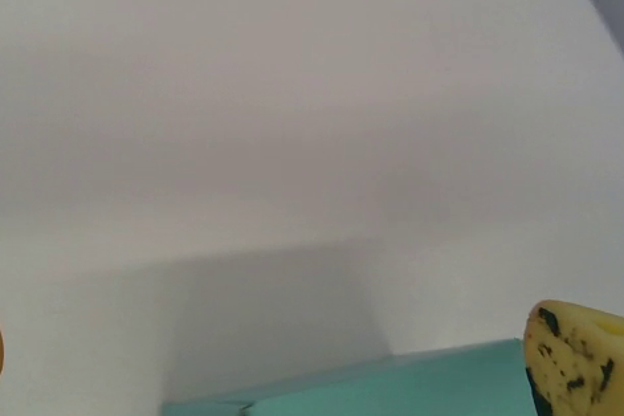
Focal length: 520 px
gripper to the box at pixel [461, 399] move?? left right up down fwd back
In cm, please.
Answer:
right: 8.1, down: 11.7, forward: 7.5
